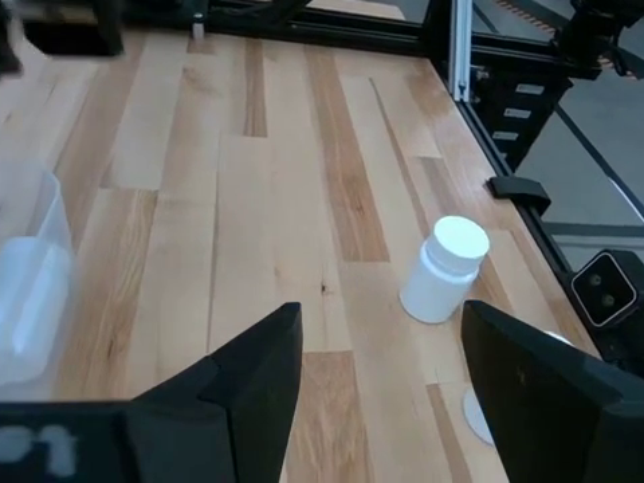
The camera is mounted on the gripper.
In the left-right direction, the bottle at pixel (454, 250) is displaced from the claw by 2.1 inches right.
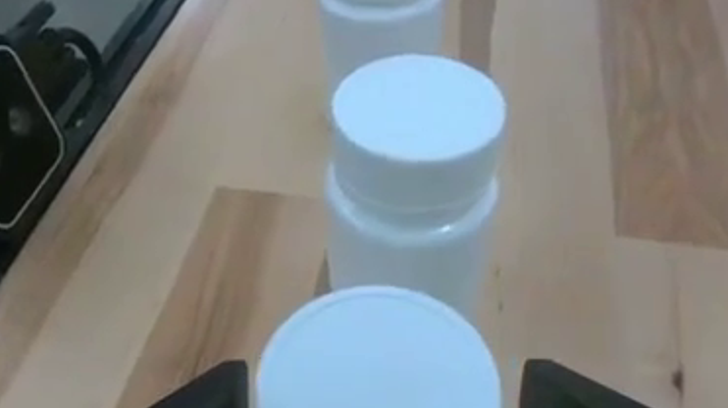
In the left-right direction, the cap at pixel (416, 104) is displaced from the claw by 0.3 inches right.
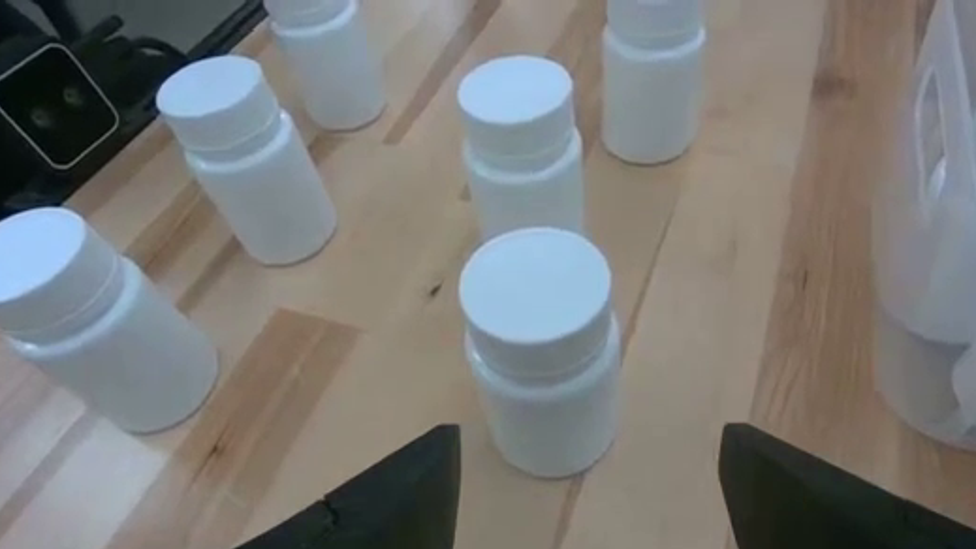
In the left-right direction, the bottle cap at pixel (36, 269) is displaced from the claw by 5.5 inches left.
